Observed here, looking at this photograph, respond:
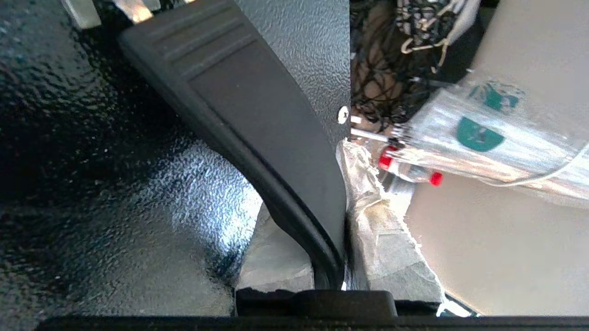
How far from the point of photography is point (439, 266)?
2.402ft

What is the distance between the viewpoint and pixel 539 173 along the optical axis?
0.487 metres
